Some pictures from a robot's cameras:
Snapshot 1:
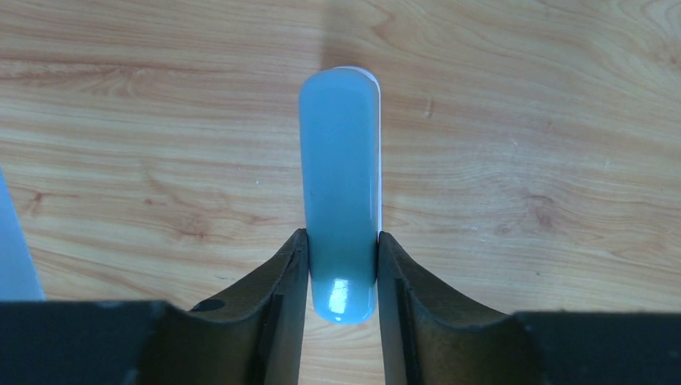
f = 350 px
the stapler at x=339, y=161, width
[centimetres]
2.9 cm.
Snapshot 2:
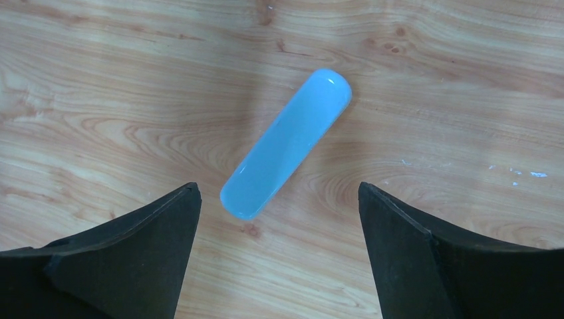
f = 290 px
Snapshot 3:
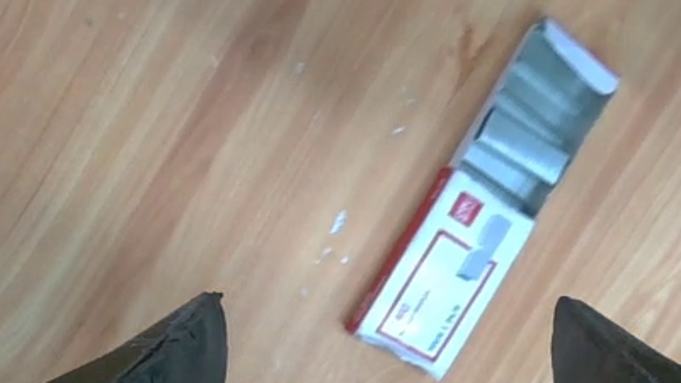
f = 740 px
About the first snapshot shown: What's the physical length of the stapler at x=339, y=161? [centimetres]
9.6 cm.
